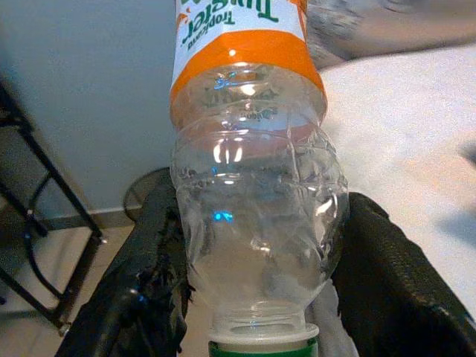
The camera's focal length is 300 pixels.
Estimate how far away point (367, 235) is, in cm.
7.1
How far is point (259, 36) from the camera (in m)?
0.08
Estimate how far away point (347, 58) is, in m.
0.62
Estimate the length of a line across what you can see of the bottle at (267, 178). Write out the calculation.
Real span ≈ 4.7 cm
Opposite edges: (172, 178), (344, 178)
Span in the image = 344 − 172 = 172 px
